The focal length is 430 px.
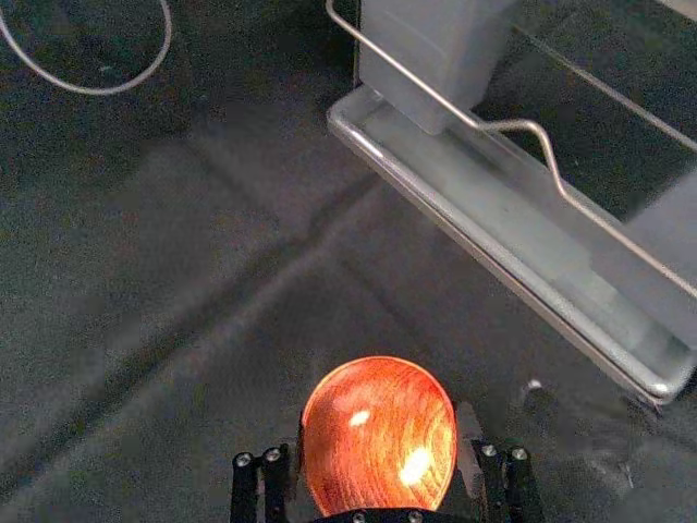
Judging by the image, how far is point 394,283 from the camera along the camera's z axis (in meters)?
0.239

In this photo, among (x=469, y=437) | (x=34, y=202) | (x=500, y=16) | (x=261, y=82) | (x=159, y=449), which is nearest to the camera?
(x=469, y=437)

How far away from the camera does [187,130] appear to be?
276 mm

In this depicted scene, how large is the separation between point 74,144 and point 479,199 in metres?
0.255

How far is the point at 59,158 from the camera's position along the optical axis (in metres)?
0.267

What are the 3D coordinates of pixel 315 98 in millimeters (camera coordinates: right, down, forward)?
(-22, -110, 288)

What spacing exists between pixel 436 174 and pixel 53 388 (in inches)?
9.25

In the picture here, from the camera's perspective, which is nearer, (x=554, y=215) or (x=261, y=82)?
(x=554, y=215)

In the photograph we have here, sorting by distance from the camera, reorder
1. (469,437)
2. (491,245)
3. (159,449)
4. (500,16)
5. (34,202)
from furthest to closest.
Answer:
(34,202) > (491,245) > (159,449) > (500,16) > (469,437)

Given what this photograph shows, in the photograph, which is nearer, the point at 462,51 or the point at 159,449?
the point at 462,51

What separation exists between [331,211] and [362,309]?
63mm

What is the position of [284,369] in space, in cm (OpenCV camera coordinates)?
(-3.2, 5.5, 22.0)

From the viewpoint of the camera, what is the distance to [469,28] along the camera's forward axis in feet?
0.549

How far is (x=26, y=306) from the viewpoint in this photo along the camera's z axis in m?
0.231

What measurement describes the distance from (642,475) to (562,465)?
0.036 m

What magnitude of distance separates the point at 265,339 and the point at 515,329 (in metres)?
0.133

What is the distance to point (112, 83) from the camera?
0.290 metres

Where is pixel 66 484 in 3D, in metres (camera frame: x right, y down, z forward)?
(-0.129, 0.102, 0.196)

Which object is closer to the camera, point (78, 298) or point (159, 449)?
point (159, 449)

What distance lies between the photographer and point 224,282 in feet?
0.781

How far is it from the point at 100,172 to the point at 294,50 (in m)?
0.155

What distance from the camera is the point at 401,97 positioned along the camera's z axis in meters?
0.219

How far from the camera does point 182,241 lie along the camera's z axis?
0.247 metres
